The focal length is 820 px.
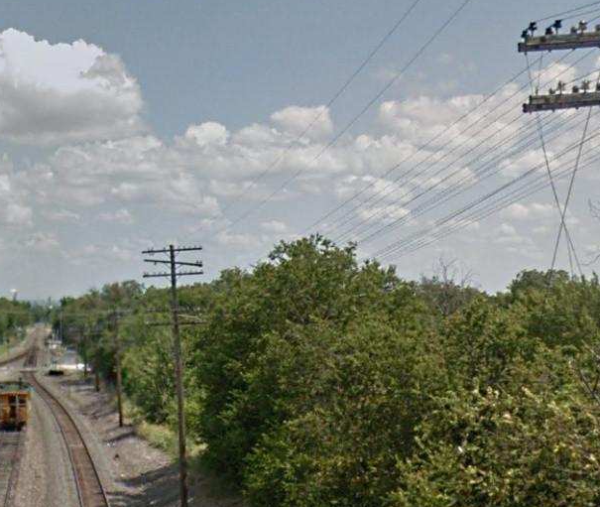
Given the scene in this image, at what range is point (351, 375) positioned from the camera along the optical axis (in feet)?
79.9

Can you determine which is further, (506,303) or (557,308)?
(506,303)

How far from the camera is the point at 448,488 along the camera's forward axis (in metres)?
15.5

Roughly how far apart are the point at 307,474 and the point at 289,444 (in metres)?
2.79

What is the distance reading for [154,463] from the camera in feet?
163

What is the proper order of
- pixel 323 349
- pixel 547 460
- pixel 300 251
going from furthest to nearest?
pixel 300 251
pixel 323 349
pixel 547 460

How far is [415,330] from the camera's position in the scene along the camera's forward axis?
25.3m

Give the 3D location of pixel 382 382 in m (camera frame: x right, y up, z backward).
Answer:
(2.22, -3.48, -22.53)

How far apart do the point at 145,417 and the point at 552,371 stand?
52916 mm

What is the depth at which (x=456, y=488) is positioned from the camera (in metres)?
14.7

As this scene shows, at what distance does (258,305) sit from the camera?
122 feet

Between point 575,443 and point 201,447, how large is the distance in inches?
1602

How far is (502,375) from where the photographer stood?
21.6m

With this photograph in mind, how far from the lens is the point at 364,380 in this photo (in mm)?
23481

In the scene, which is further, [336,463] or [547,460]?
[336,463]

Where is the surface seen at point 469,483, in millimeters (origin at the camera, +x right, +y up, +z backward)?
(2867, -3891, -14222)

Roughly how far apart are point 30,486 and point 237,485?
10440 mm

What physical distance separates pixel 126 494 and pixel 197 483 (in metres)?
3.57

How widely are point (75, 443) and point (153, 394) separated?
397 inches

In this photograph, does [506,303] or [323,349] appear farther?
[506,303]

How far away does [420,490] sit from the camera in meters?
17.5

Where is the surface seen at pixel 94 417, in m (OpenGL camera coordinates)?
(-19.10, -15.20, -76.79)

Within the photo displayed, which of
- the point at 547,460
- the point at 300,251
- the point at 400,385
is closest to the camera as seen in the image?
the point at 547,460
